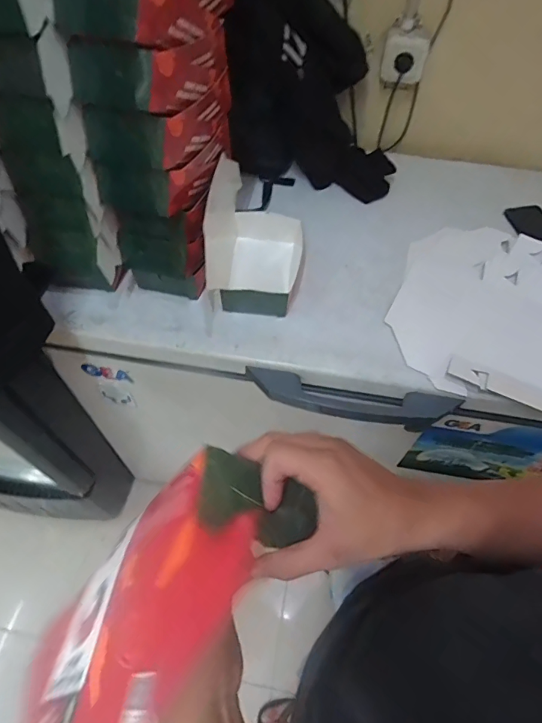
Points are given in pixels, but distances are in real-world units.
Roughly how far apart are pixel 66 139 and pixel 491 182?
79.7 centimetres

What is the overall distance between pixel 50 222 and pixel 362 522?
24.43 inches

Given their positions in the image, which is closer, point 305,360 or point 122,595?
point 122,595

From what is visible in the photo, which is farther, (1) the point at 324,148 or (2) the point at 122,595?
(1) the point at 324,148

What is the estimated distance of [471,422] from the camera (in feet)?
2.455

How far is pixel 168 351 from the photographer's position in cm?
73.8

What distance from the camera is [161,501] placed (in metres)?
0.353

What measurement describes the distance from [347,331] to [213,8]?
0.474 m

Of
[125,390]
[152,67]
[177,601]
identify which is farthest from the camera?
[125,390]

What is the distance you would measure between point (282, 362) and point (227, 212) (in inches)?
11.17

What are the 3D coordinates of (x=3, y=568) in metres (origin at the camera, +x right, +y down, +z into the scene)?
(-0.883, 0.685, 1.485)

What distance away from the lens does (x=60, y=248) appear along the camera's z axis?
70.0 cm

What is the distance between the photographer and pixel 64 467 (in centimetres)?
98.8

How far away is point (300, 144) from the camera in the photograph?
2.872 feet

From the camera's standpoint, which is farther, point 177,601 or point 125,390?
point 125,390

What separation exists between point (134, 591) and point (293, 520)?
0.124m

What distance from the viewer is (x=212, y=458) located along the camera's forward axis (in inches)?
13.26

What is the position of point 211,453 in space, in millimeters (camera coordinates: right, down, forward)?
(-45, 70, 341)

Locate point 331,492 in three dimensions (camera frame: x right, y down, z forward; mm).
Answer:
(42, 91, 312)

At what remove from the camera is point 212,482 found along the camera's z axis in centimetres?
32.3

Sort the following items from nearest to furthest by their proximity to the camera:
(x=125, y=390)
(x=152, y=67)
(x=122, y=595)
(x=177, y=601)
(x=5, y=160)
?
1. (x=177, y=601)
2. (x=122, y=595)
3. (x=152, y=67)
4. (x=5, y=160)
5. (x=125, y=390)

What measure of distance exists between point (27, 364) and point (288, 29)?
2.256ft

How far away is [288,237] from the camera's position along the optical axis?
0.822 metres
